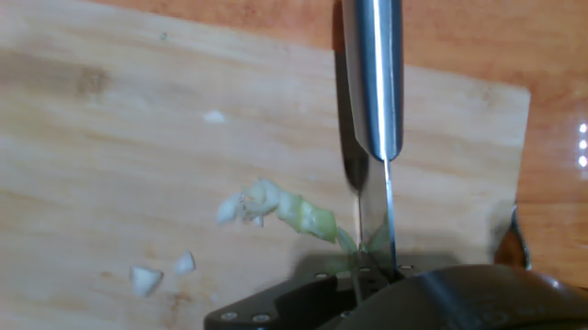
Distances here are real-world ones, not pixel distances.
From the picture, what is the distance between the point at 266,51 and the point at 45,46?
12.7cm

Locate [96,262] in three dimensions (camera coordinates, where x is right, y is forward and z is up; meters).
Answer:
(-0.115, 0.236, -0.054)

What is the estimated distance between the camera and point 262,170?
9.46 inches

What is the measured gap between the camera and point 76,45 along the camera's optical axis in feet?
0.788

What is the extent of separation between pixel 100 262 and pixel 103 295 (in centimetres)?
1.9

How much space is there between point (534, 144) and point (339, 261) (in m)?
0.143

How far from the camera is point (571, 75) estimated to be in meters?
0.265

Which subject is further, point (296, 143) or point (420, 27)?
point (420, 27)

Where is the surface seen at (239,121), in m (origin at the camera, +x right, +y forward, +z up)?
(-0.035, 0.241, 0.026)

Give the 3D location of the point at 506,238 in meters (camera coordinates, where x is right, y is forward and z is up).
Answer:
(0.121, 0.244, -0.042)

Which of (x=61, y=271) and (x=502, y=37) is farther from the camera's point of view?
(x=502, y=37)

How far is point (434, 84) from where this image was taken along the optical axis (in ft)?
0.806

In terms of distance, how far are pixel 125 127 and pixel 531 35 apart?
0.842 ft

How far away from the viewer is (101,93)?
0.787ft

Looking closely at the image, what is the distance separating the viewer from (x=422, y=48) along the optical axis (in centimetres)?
26.3

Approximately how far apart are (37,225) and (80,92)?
80 mm

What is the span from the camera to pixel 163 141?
0.240m

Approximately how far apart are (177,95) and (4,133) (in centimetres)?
10.1

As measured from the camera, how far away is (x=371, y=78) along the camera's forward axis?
0.528ft

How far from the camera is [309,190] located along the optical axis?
0.789ft

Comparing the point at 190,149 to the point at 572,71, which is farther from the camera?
the point at 572,71
